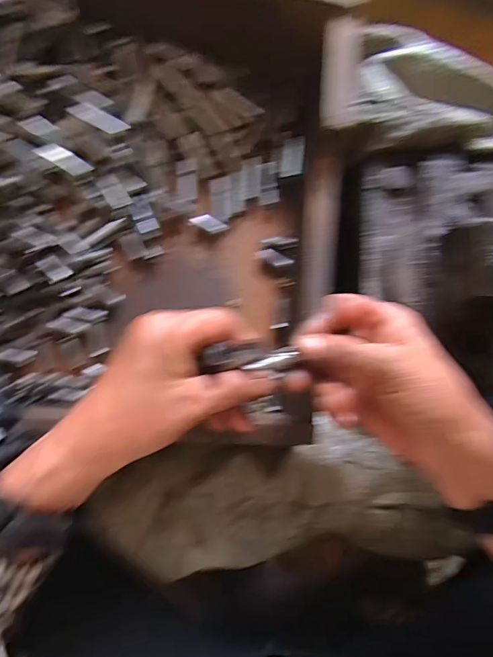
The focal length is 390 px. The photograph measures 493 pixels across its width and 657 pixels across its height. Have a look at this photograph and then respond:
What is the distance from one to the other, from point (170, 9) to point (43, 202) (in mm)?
220

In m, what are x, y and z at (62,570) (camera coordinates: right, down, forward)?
(-0.183, 0.241, 0.388)

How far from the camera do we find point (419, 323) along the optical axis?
24.7 centimetres

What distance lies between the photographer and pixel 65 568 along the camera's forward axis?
1.277 feet

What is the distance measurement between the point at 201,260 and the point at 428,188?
7.72 inches

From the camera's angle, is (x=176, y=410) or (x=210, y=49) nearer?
(x=176, y=410)

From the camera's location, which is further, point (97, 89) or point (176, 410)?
point (97, 89)

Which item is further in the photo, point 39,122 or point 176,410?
point 39,122

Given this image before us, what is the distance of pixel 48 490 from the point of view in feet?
0.656

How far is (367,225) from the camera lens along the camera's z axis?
1.086 feet

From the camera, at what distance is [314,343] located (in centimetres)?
24.2

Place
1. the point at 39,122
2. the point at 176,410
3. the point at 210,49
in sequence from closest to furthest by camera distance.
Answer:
1. the point at 176,410
2. the point at 39,122
3. the point at 210,49

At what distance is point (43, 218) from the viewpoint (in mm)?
305

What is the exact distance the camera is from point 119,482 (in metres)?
0.315

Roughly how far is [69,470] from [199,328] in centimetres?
10.0

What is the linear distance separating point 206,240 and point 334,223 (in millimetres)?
111

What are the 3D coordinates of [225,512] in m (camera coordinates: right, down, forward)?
(-0.018, 0.154, 0.325)

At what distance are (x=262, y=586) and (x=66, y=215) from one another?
1.791ft

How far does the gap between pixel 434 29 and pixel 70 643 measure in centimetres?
79.2

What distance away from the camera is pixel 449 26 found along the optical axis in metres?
0.482

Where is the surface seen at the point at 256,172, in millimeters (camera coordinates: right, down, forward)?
(8, -136, 339)

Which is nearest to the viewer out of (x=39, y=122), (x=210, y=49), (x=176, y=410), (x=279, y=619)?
(x=176, y=410)

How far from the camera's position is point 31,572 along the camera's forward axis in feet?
0.699
